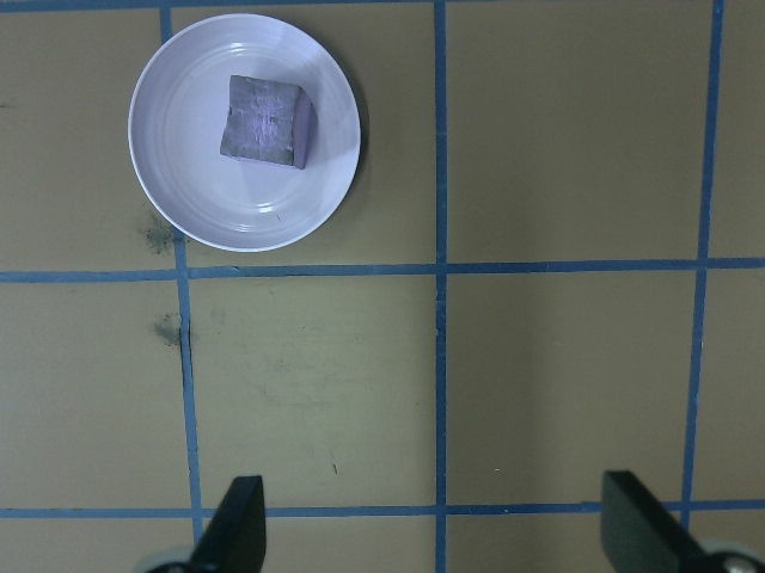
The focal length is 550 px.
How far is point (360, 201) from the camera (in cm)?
50.0
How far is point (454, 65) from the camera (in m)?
0.484
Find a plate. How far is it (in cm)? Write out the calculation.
Pixel: (232, 203)
Edges: (128, 133), (359, 133)
Span in the image = 359 - 128 = 231 px
Actual span ≈ 19.7 cm
Depth = focal length × actual span / span in the image = 550 × 19.7 / 231 = 46.9 cm
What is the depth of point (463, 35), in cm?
48.1
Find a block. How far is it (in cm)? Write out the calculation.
Pixel: (269, 112)
Edges: (262, 160), (273, 82)
Span in the image = √((273 - 262)² + (160 - 82)²) = 79 px
Actual span ≈ 6.0 cm
Depth = focal length × actual span / span in the image = 550 × 6.0 / 79 = 41.8 cm
